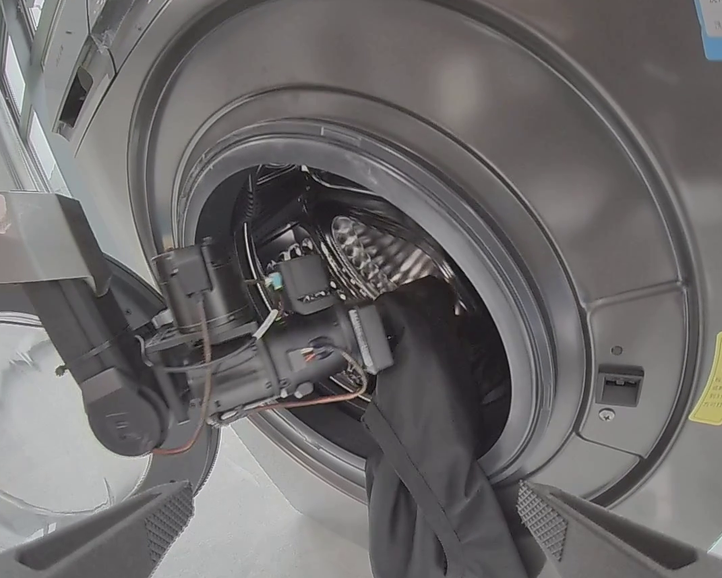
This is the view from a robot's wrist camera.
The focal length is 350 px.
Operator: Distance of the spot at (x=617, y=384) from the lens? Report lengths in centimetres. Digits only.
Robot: 14.2
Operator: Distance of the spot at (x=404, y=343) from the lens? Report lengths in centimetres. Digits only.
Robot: 24.5
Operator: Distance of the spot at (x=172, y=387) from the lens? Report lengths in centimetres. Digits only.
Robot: 21.4
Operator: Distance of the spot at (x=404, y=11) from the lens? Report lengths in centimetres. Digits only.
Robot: 10.9
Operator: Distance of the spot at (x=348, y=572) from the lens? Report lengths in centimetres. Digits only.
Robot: 47.7
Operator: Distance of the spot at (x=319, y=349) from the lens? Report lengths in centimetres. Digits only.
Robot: 23.5
